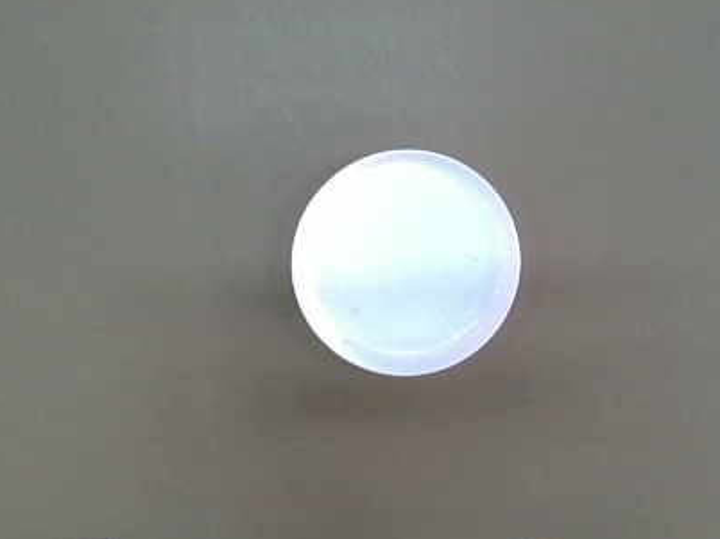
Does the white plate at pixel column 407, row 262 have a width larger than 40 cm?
No.
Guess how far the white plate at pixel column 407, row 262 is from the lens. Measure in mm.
571 mm or so.
